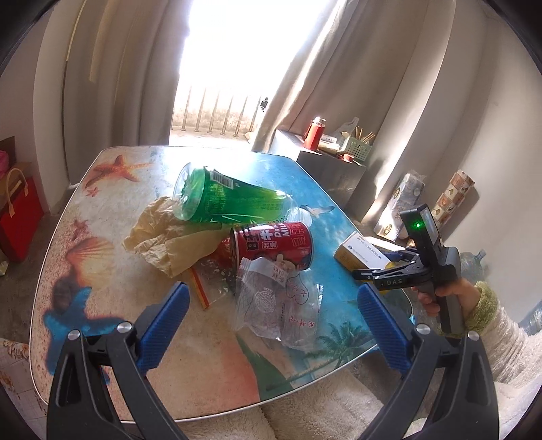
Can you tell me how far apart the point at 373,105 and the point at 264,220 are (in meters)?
1.41

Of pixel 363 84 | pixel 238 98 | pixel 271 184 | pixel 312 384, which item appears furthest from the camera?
pixel 238 98

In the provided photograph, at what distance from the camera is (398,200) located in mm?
1240

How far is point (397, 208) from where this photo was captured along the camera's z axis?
127.1cm

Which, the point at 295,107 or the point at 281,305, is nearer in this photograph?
the point at 281,305

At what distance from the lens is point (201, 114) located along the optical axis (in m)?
1.84

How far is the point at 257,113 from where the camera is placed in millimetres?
2003

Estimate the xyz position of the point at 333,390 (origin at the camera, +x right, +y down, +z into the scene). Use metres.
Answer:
(0.073, 0.190, 0.183)

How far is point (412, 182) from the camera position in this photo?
1.16 m

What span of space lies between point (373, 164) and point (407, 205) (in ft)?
1.26

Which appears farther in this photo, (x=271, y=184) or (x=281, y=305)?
(x=271, y=184)

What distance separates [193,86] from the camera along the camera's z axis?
1.60m

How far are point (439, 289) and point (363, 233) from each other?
1.22 m

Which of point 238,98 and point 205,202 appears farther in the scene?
point 238,98

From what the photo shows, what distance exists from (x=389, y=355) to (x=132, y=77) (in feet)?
3.92

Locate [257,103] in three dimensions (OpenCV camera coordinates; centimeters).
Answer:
(-15.0, -132.8, 191.7)

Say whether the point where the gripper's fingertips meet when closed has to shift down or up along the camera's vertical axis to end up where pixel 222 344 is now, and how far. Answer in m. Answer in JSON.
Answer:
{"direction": "down", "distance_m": 0.087}

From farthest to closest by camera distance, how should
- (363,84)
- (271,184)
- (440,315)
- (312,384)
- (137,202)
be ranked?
(363,84) > (271,184) > (137,202) > (440,315) > (312,384)

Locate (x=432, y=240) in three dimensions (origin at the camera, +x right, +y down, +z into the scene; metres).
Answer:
(0.209, 0.015, 0.212)

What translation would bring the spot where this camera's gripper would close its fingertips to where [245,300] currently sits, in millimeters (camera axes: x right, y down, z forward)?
(-25, 33, 57)

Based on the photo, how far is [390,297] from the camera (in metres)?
0.32

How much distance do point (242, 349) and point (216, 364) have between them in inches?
1.28

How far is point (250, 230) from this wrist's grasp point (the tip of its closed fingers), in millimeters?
111

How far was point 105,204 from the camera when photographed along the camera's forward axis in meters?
0.27

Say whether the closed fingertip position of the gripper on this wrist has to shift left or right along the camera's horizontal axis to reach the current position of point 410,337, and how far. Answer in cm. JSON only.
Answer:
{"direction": "right", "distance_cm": 5.5}

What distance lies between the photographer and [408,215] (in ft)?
0.74

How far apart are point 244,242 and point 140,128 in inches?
40.75
